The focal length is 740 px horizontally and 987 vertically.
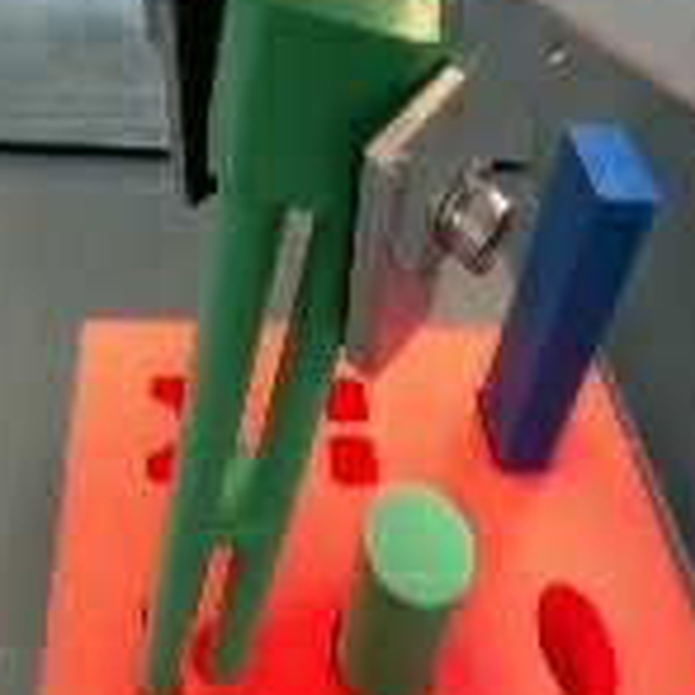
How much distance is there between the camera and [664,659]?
268 mm

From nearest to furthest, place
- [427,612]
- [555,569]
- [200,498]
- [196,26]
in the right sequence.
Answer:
[196,26], [200,498], [427,612], [555,569]

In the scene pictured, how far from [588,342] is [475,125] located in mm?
177

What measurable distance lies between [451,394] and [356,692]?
0.389ft

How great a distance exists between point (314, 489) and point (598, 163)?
5.14 inches

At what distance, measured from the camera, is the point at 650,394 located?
39.7cm

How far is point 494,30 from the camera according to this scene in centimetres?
10.2

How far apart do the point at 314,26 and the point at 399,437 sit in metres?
0.207

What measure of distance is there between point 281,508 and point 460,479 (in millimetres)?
140

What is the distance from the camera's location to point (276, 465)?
0.544ft

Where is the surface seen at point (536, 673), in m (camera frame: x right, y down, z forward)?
(0.064, 0.084, 0.256)

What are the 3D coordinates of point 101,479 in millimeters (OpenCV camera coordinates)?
(-92, 37, 268)

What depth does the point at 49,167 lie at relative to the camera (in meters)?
0.447

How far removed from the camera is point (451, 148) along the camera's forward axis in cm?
10.6

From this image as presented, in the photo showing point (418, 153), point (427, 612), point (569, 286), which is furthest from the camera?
point (569, 286)

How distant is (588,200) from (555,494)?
0.099 m

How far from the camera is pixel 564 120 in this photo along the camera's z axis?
1.631ft

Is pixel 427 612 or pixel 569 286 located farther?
pixel 569 286

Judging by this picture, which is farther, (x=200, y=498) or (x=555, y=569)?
(x=555, y=569)

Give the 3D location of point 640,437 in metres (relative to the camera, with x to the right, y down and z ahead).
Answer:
(0.150, 0.035, 0.397)

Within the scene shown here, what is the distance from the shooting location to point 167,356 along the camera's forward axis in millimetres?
308

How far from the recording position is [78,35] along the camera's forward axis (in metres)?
0.455
